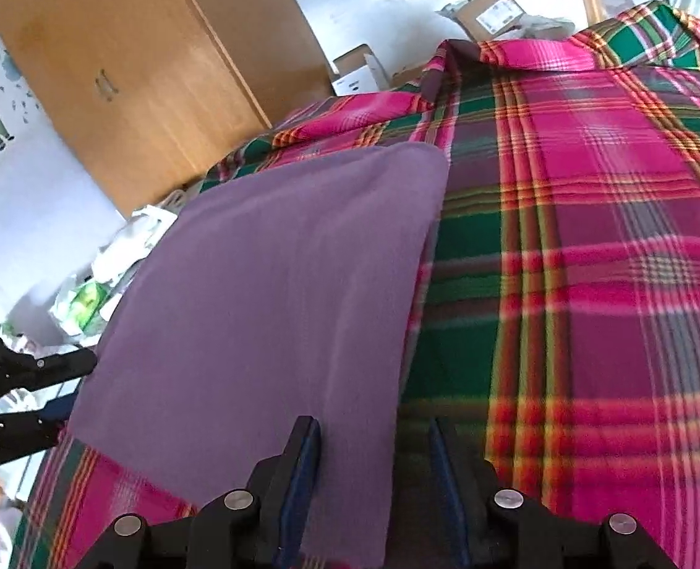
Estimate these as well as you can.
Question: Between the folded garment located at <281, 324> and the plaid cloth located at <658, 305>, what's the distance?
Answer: About 15.9 cm

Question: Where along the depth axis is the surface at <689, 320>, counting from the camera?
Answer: About 10.6 cm

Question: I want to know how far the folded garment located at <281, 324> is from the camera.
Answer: About 15.9 cm

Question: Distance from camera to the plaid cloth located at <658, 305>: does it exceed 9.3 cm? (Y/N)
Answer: Y

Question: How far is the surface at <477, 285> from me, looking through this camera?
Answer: About 16.9 cm

